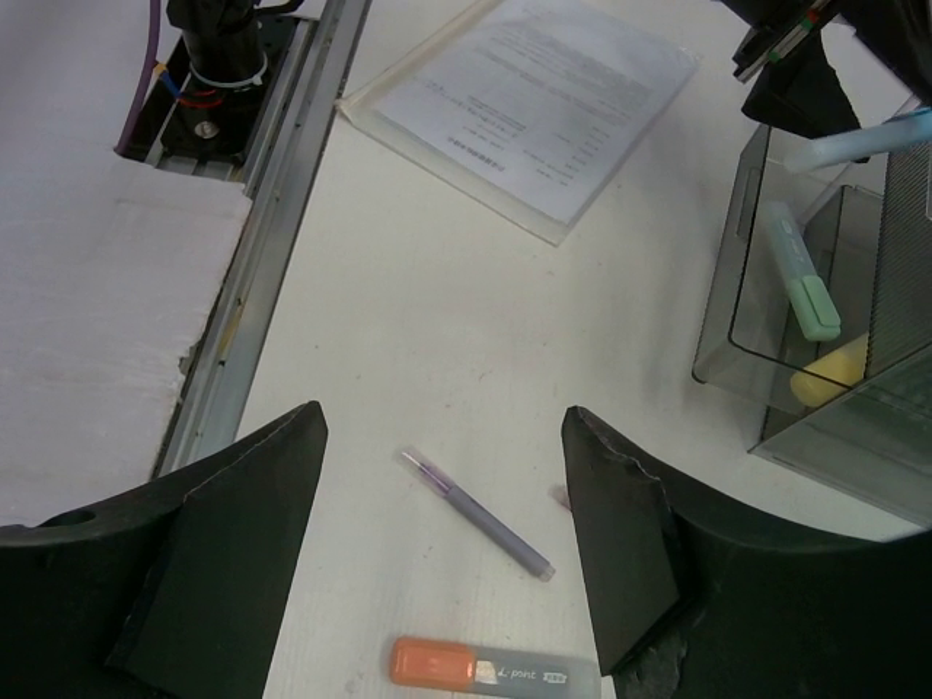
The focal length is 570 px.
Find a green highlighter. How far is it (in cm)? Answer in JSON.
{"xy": [820, 321], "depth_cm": 37.5}
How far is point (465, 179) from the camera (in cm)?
49.7
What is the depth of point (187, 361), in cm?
38.9
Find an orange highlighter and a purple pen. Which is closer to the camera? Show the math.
Orange highlighter: at (425, 663), depth: about 30.6 cm
Purple pen: at (441, 484), depth: about 36.6 cm
Comparison: 30.6 < 36.6
Answer: orange highlighter
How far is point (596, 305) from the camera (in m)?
0.45
